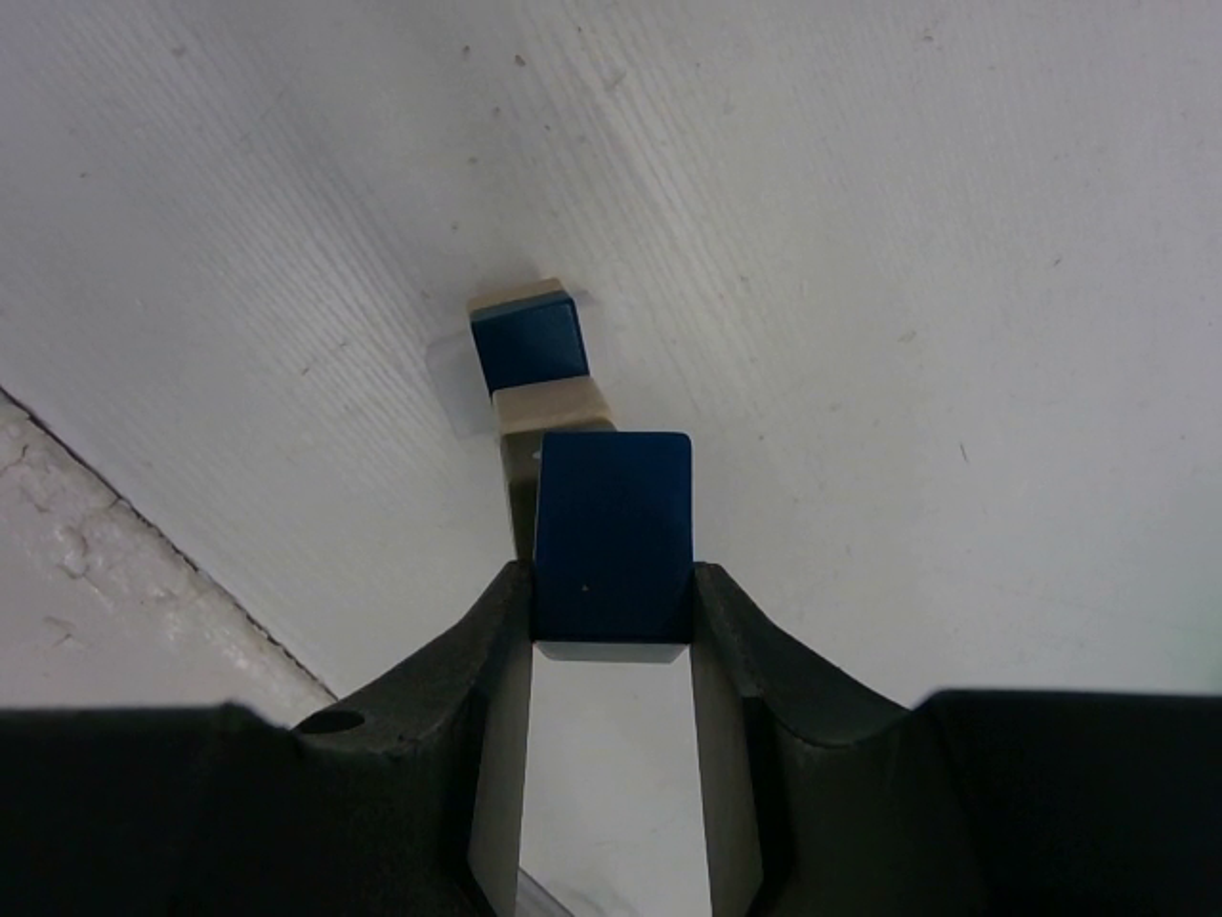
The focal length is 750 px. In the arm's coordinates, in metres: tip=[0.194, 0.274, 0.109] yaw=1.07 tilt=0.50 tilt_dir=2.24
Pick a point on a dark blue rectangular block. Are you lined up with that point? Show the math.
Dark blue rectangular block: at (611, 530)
Where the gripper would land: (619, 560)
Error right in the picture ≈ -0.001 m
Error up in the picture ≈ 0.008 m
Picture right, in the arm's axes = (cos(yaw), sin(yaw)) = (cos(1.07), sin(1.07)) = (0.480, 0.877)
Picture up, in the arm's axes = (-sin(yaw), cos(yaw)) = (-0.877, 0.480)
Move = error right * picture right + error up * picture up = -0.001 * (0.480, 0.877) + 0.008 * (-0.877, 0.480) = (-0.007, 0.003) m
Target = tip + move = (0.194, 0.274) + (-0.007, 0.003) = (0.187, 0.277) m
Length of the move = sqrt((-0.007)^2 + 0.003^2) = 0.008 m
Lined up (within 0.02 m)? 0.008 < 0.02, so yes
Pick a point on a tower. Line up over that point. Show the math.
Tower: at (535, 354)
Where the gripper would land: (619, 560)
Error right in the picture ≈ -0.008 m
Error up in the picture ≈ 0.021 m
Picture right, in the arm's axes = (cos(yaw), sin(yaw)) = (cos(1.07), sin(1.07)) = (0.480, 0.877)
Picture up, in the arm's axes = (-sin(yaw), cos(yaw)) = (-0.877, 0.480)
Move = error right * picture right + error up * picture up = -0.008 * (0.480, 0.877) + 0.021 * (-0.877, 0.480) = (-0.022, 0.003) m
Target = tip + move = (0.194, 0.274) + (-0.022, 0.003) = (0.172, 0.277) m
Length of the move = sqrt((-0.022)^2 + 0.003^2) = 0.022 m
Lined up before the move (within 0.02 m)? 0.022 >= 0.02, so no
